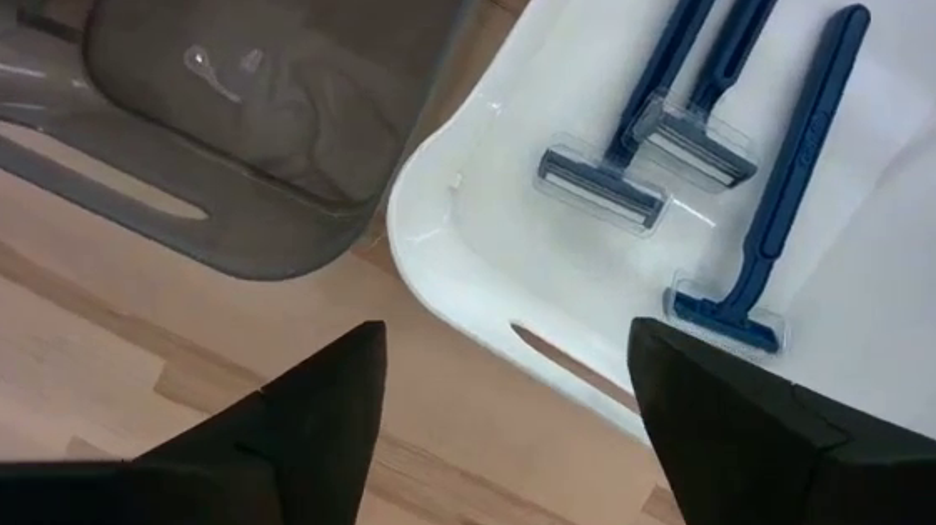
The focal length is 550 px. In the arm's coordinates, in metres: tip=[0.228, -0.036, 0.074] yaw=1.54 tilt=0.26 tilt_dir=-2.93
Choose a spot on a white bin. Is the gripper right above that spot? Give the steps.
White bin: pixel (888, 282)
Where the gripper would land: (520, 343)
Offset right in the image ≈ 0.114 m
Offset up in the image ≈ 0.006 m
Image right, in the arm's axes = (cos(yaw), sin(yaw)) = (cos(1.54), sin(1.54)) = (0.031, 1.000)
Image up, in the arm's axes = (-sin(yaw), cos(yaw)) = (-1.000, 0.031)
Move = offset right × image right + offset up × image up = 0.114 × (0.031, 1.000) + 0.006 × (-1.000, 0.031) = (-0.002, 0.114) m
New position = tip + move = (0.228, -0.036) + (-0.002, 0.114) = (0.226, 0.078) m
Distance to move = √((-0.002)² + 0.114²) = 0.114 m
Lined up (within 0.02 m)? 0.114 ≥ 0.02, so no
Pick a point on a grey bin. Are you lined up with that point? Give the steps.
Grey bin: pixel (234, 79)
Where the gripper would land: (520, 343)
Offset right in the image ≈ -0.097 m
Offset up in the image ≈ 0.072 m
Image right, in the arm's axes = (cos(yaw), sin(yaw)) = (cos(1.54), sin(1.54)) = (0.031, 1.000)
Image up, in the arm's axes = (-sin(yaw), cos(yaw)) = (-1.000, 0.031)
Move = offset right × image right + offset up × image up = -0.097 × (0.031, 1.000) + 0.072 × (-1.000, 0.031) = (-0.075, -0.095) m
New position = tip + move = (0.228, -0.036) + (-0.075, -0.095) = (0.153, -0.131) m
Distance to move = √((-0.075)² + (-0.095)²) = 0.121 m
Lined up (within 0.02 m)? 0.121 ≥ 0.02, so no
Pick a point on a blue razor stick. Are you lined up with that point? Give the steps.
Blue razor stick: pixel (721, 317)
Where the gripper would land: (520, 343)
Offset right in the image ≈ 0.069 m
Offset up in the image ≈ -0.009 m (measured parallel to the ground, though from here the point appears above the landing spot)
Image right, in the arm's axes = (cos(yaw), sin(yaw)) = (cos(1.54), sin(1.54)) = (0.031, 1.000)
Image up, in the arm's axes = (-sin(yaw), cos(yaw)) = (-1.000, 0.031)
Move = offset right × image right + offset up × image up = 0.069 × (0.031, 1.000) + (-0.009) × (-1.000, 0.031) = (0.011, 0.069) m
New position = tip + move = (0.228, -0.036) + (0.011, 0.069) = (0.239, 0.033) m
Distance to move = √(0.011² + 0.069²) = 0.070 m
Lined up (within 0.02 m)? 0.070 ≥ 0.02, so no
